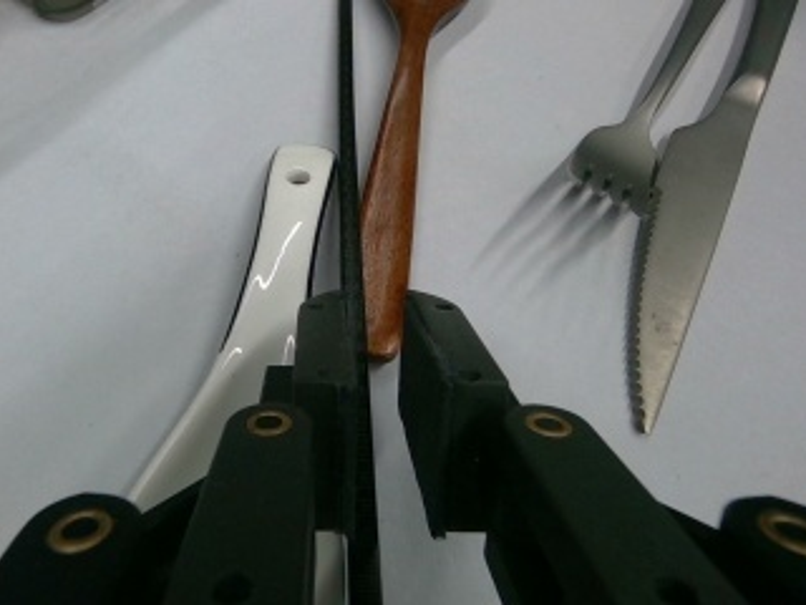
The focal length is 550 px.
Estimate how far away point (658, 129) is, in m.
0.169
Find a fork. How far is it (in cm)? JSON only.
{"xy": [615, 157], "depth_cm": 15.9}
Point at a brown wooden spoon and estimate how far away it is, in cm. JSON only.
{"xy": [396, 142], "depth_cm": 15.0}
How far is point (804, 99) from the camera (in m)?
0.178
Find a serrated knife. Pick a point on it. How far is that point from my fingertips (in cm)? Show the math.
Where the fingertips would meet: pixel (374, 338), depth ≈ 11.4 cm
Serrated knife: pixel (698, 167), depth ≈ 15.8 cm
Forward = object depth - fingertip depth = 15.8 - 11.4 = 4.4 cm
Right of the fingertips ≈ 9.8 cm
Down from the fingertips ≈ -4.7 cm
Distance = √(forward² + right² + down²) = √(4.4² + 9.8² + (-4.7)²) = 11.7 cm
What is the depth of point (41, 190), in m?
0.146
